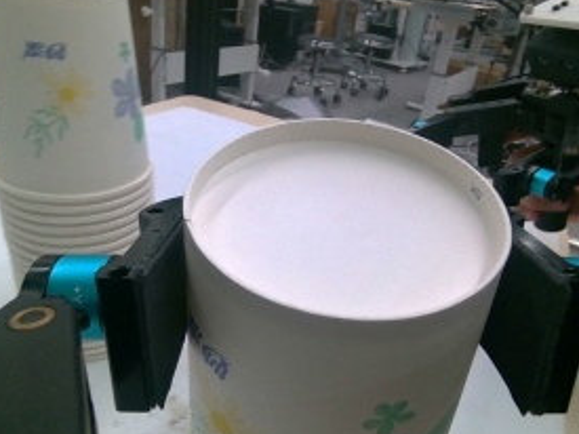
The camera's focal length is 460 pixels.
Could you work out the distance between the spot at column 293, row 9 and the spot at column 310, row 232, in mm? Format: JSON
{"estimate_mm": 4398}

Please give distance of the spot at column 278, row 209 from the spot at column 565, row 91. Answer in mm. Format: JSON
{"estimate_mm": 283}

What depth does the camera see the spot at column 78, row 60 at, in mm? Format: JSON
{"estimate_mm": 176}

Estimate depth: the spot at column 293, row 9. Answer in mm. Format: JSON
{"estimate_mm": 4082}

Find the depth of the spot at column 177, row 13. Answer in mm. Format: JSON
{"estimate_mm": 2316}

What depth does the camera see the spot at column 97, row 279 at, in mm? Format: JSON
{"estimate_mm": 74}

